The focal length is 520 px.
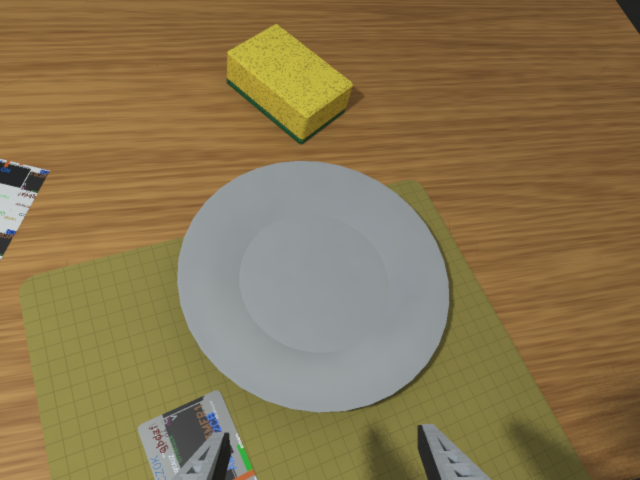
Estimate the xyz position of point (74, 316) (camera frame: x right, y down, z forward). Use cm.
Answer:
(-16.4, 5.1, 35.0)

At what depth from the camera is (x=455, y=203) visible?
18.04 inches

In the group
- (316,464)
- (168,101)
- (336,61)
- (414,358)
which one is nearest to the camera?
(316,464)

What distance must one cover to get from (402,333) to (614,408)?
172 millimetres

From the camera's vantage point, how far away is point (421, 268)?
1.315ft

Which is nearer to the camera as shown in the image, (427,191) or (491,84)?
(427,191)

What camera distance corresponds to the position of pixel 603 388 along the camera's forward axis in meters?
0.397

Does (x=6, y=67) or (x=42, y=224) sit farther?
(x=6, y=67)

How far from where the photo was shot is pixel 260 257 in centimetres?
39.1

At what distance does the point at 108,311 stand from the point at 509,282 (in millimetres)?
307

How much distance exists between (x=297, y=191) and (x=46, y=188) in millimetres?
190

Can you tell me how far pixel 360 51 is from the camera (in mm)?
532

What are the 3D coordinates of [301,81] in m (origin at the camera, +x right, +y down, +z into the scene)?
(-0.016, -0.135, 0.445)

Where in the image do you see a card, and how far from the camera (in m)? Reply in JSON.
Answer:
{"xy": [188, 434], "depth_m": 0.326}

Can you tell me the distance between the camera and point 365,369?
1.167ft

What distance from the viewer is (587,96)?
56.2 cm

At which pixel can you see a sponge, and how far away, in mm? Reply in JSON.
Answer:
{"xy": [287, 83], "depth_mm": 441}

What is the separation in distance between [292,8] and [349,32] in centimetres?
6.5

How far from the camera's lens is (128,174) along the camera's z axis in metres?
0.414

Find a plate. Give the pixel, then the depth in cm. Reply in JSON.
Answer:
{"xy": [313, 286], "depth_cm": 38.7}
